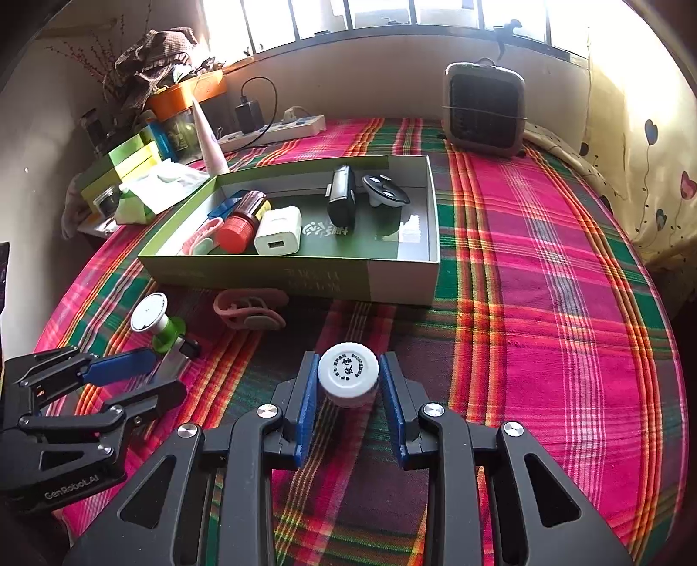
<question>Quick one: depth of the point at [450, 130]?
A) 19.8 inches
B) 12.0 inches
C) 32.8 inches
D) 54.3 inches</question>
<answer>B</answer>
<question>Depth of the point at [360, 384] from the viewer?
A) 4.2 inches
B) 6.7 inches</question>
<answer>A</answer>
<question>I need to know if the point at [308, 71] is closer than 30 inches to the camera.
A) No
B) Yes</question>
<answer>B</answer>
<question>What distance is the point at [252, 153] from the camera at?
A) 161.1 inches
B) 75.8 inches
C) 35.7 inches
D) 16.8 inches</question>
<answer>D</answer>
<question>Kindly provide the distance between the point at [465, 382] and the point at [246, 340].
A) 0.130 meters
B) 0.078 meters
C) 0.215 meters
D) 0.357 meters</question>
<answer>A</answer>
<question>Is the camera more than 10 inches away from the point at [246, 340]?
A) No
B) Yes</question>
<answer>A</answer>
